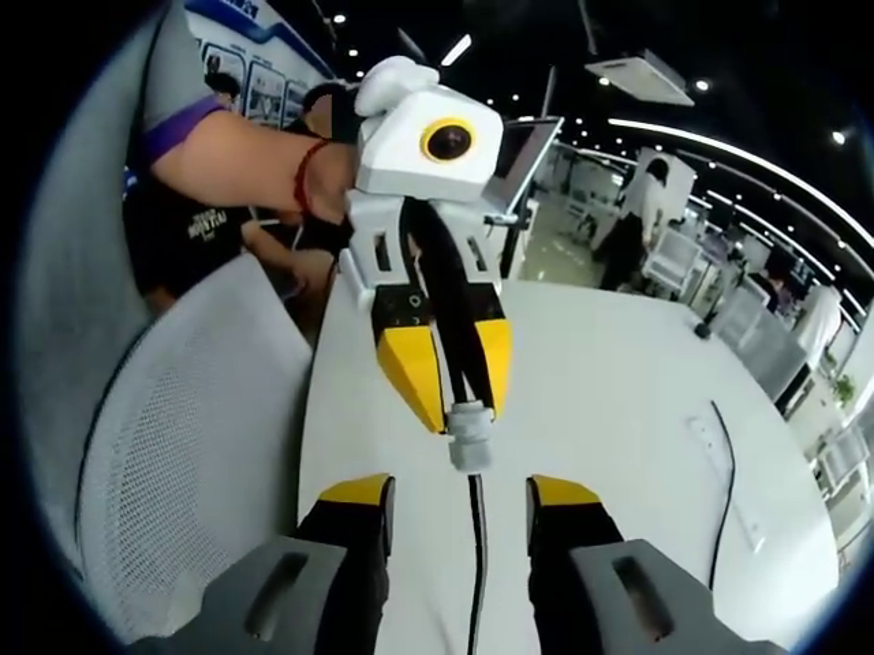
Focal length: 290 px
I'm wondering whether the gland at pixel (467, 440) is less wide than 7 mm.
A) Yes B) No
B
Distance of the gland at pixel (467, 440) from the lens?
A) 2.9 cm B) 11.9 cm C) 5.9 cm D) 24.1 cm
B
